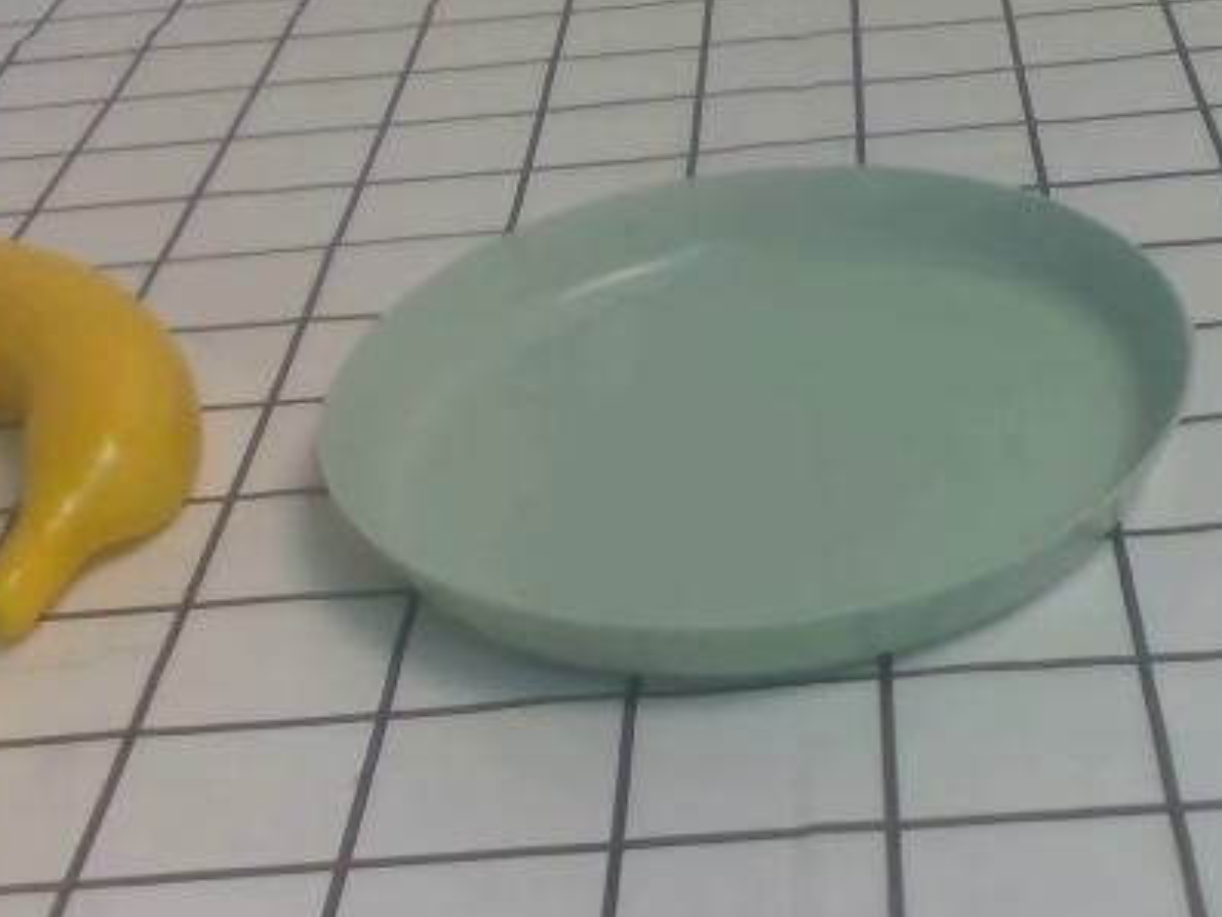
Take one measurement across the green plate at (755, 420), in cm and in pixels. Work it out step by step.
Actual size ≈ 18.0 cm
Edges: (324, 423), (1171, 423)
Apparent size = 1171 - 324 = 847 px
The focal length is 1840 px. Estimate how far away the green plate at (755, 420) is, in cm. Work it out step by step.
Distance = focal length · actual size / apparent size = 1840 · 18.0 / 847 = 39.1 cm
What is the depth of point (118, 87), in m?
0.627
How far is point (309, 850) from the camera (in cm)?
32.2
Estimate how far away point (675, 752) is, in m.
0.334
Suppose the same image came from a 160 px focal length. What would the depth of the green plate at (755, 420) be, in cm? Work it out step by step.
Distance = focal length · actual size / apparent size = 160 · 18.0 / 847 = 3.4 cm
